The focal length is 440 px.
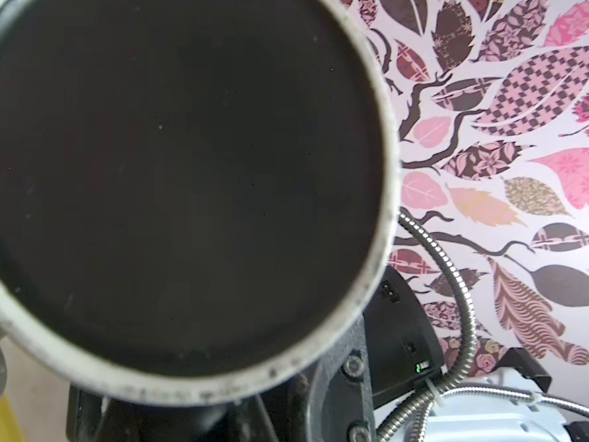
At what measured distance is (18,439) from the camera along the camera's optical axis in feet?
1.303

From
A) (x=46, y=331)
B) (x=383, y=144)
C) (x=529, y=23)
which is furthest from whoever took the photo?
(x=529, y=23)

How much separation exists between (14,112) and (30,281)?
0.086ft

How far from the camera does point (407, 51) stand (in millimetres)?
769

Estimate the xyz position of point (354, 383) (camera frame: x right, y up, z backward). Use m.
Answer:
(0.019, -0.055, -0.188)

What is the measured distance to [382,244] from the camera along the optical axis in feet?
0.258

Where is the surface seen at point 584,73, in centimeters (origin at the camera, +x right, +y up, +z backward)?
(39.7, 20.4, -73.8)

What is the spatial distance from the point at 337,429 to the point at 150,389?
12.6 cm

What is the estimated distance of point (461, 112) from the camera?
2.493 feet

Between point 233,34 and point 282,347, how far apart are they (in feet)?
0.165

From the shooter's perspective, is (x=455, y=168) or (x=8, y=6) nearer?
(x=8, y=6)

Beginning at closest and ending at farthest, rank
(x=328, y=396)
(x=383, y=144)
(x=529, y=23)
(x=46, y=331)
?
(x=46, y=331) → (x=383, y=144) → (x=328, y=396) → (x=529, y=23)

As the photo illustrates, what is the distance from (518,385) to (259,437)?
41.9 centimetres

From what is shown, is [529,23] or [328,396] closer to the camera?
[328,396]

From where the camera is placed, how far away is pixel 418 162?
768mm

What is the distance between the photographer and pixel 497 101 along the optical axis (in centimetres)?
75.4

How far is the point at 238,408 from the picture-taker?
0.077 meters

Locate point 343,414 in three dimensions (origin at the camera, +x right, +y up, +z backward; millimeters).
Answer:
(14, -64, -182)

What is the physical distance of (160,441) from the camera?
76 millimetres

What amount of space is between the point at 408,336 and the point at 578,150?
0.594 meters

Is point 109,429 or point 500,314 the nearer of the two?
point 109,429

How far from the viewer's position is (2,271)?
6.1cm

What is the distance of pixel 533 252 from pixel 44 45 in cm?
77.7
